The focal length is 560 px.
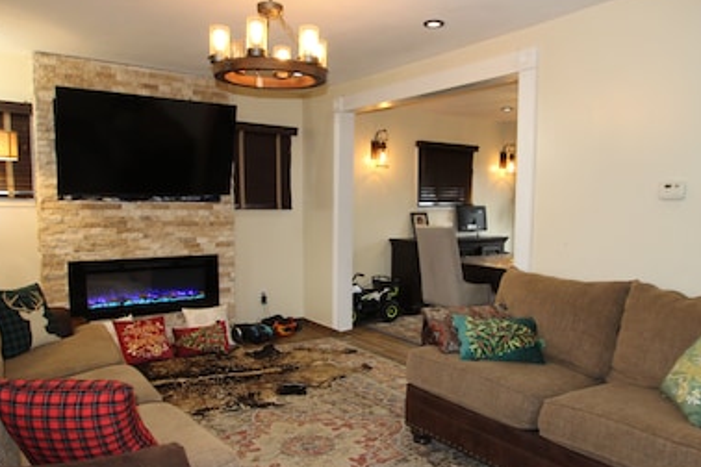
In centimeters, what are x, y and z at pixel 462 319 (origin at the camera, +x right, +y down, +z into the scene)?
(66, 50, 318)

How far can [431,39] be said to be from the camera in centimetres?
419

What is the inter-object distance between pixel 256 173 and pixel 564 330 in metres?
3.88

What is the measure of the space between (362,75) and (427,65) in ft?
2.82

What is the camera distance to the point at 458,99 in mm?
6412

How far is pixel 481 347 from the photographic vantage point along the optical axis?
3069 mm

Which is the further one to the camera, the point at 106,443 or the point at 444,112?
the point at 444,112

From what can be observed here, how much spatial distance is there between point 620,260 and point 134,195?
13.4 feet

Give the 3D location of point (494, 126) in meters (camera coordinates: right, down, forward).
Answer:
(2.12, -1.55, 8.11)

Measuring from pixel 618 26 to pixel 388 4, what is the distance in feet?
4.53

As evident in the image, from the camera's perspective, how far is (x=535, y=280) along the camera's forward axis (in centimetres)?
342

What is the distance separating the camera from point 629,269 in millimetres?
3244

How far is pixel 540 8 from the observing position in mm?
3463

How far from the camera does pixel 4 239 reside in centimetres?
492

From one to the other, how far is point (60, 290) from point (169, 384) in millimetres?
1501

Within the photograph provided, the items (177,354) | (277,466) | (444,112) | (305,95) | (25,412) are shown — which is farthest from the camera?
(444,112)

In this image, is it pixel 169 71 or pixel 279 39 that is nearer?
pixel 279 39

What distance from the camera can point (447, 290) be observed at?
209 inches

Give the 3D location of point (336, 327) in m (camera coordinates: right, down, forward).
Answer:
(-0.14, 1.01, 5.94)

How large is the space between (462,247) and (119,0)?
5.00 metres

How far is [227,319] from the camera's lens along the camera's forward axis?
542cm

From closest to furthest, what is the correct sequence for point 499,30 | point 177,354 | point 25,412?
point 25,412 < point 499,30 < point 177,354

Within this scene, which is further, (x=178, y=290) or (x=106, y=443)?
(x=178, y=290)
